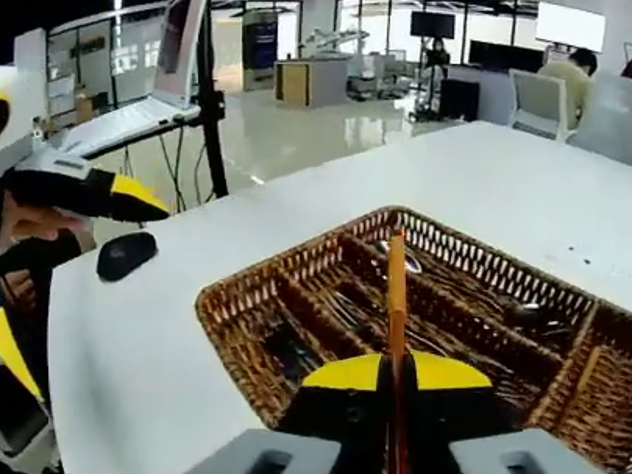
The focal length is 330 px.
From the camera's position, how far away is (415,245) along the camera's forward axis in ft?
1.216

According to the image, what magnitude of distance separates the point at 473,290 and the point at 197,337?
0.909 ft

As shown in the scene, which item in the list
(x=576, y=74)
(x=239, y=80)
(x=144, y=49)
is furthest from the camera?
(x=239, y=80)

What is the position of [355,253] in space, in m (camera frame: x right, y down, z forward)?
(0.039, 0.017, 0.334)

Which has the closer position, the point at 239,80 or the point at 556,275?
the point at 556,275

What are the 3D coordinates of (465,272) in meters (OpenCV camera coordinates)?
(0.156, 0.039, 0.322)

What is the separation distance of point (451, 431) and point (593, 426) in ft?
0.699

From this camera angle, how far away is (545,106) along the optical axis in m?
1.499

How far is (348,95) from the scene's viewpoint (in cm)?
470.9

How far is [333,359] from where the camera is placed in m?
0.258

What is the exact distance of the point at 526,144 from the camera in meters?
0.701

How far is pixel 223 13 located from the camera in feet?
15.784

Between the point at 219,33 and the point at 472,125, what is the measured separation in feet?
18.836

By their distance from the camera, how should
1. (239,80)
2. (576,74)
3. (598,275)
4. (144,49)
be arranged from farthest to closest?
(239,80), (144,49), (576,74), (598,275)

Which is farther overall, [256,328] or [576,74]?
[576,74]

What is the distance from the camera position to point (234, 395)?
243 millimetres

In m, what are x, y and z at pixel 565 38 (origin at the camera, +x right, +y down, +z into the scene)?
(1.881, -1.575, 1.672)

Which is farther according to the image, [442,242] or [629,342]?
[442,242]

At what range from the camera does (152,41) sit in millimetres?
4196

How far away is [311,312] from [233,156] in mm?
2930

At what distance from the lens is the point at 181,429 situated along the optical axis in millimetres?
215

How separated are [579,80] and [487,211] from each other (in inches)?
69.48

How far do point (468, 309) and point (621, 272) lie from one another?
26.3cm
